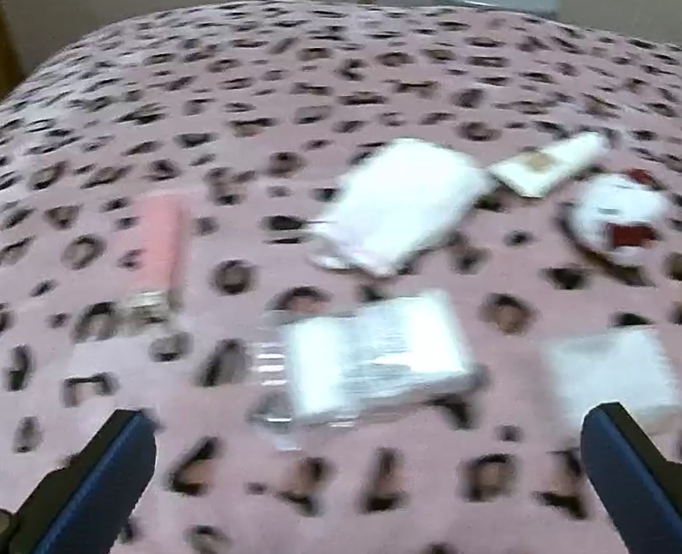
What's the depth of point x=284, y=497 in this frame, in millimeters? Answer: 255
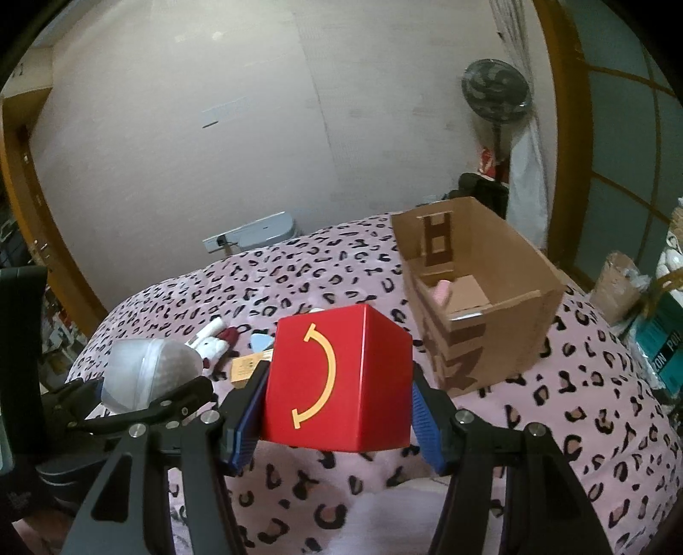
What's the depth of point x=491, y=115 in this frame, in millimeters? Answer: 867
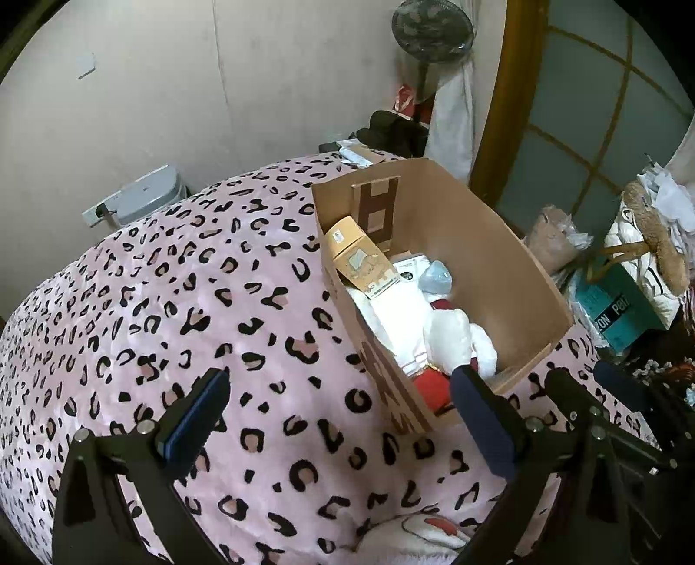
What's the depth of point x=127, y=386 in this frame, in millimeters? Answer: 258
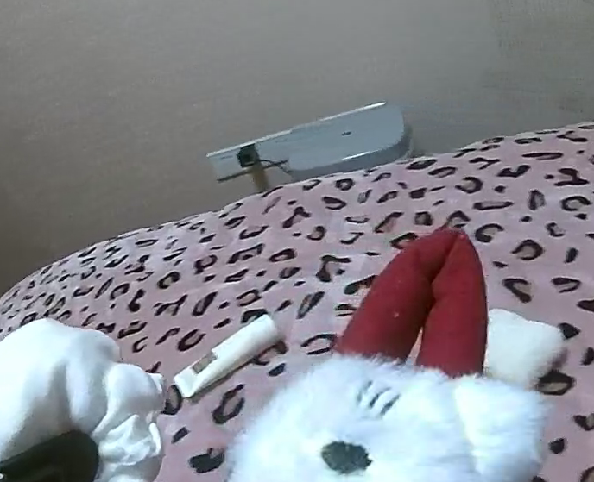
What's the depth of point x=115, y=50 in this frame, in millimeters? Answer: 1341
